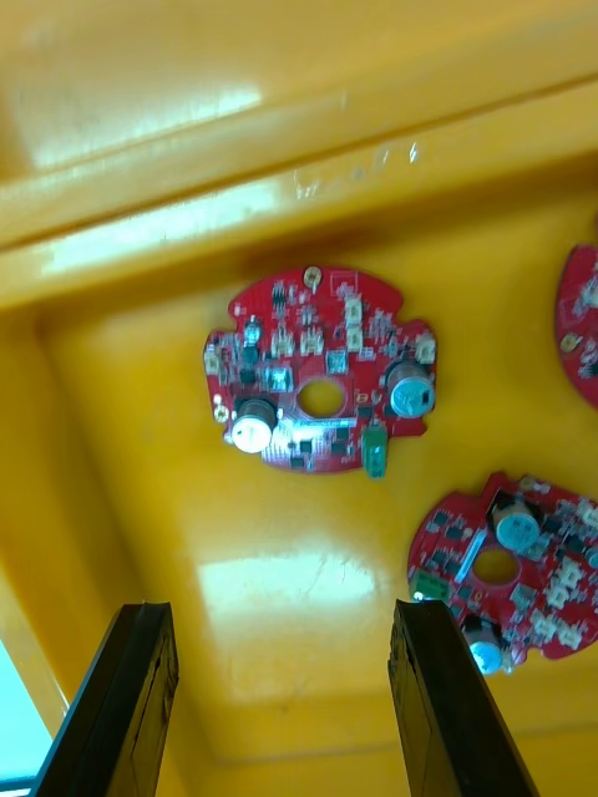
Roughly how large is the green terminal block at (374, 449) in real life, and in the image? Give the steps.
Actual span ≈ 2.1 cm
Opposite edges: (374, 426), (374, 477)
Span in the image = 477 - 426 = 51 px
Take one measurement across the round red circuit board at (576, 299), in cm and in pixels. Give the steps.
Actual span ≈ 5.0 cm
Opposite edges: (576, 248), (576, 386)
Span in the image = 386 - 248 = 138 px
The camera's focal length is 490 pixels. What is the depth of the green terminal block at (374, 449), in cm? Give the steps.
Distance from the camera = focal length × actual span / span in the image = 490 × 2.1 / 51 = 20.2 cm
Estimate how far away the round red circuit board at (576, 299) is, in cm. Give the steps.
Distance from the camera = focal length × actual span / span in the image = 490 × 5.0 / 138 = 17.8 cm
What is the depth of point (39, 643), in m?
0.179
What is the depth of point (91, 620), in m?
0.208
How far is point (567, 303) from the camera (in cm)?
17.3
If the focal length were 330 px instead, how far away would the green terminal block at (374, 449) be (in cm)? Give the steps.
Distance from the camera = focal length × actual span / span in the image = 330 × 2.1 / 51 = 13.6 cm
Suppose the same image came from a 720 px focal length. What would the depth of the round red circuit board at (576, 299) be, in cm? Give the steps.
Distance from the camera = focal length × actual span / span in the image = 720 × 5.0 / 138 = 26.1 cm
